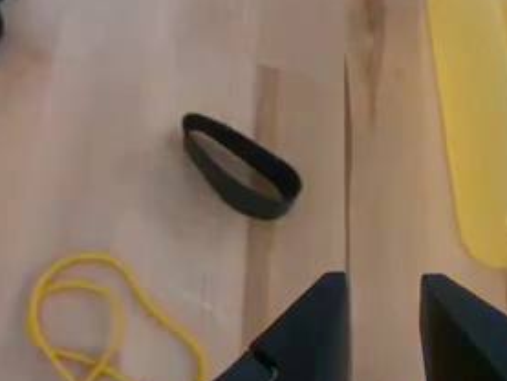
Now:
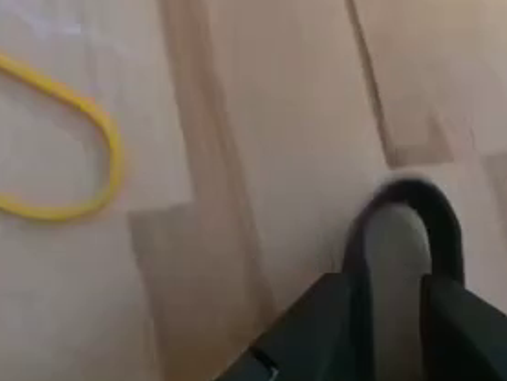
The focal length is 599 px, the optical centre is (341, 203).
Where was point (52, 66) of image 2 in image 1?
[182, 320]
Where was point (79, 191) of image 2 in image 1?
out of view
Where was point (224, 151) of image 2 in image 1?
out of view
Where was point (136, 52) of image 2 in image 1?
[226, 318]
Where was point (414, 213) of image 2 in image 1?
out of view
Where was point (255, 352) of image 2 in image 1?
on the gripper
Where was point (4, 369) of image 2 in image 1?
out of view
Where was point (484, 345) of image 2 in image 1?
on the gripper
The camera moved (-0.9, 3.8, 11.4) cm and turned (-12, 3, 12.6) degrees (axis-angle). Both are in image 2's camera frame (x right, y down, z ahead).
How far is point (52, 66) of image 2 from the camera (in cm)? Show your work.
Match in image 1: (182, 320)
Lens distortion: small
Without the rotation = (182, 320) rotated by (12, -3, -12.6) degrees = (168, 230)
Parallax in y = 230 - 66 = 164 px
Pixels from centre = 230 - 203 = 27 px
Depth = (focal length · move down - pixels from centre · move ahead) / parallax = (599 · 3.8 - 27 · 11.4) / 164 = (2276.2 - 307.8) / 164 = 1968.4 / 164 = 12.0 cm
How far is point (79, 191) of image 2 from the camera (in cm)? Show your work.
Match in image 1: out of view, so can't triangulate
Estimated depth ≈ 11.6 cm
